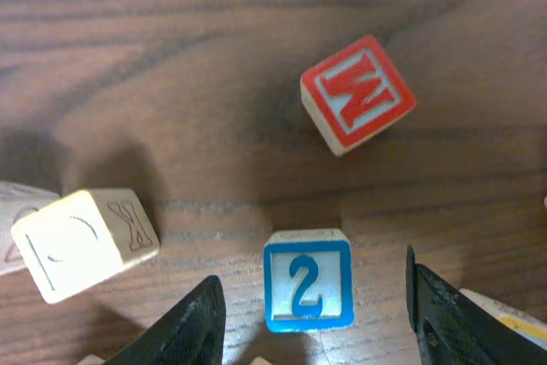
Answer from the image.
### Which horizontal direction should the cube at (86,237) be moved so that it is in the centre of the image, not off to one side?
right

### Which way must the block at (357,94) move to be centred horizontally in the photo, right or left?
left

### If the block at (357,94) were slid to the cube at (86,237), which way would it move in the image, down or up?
down

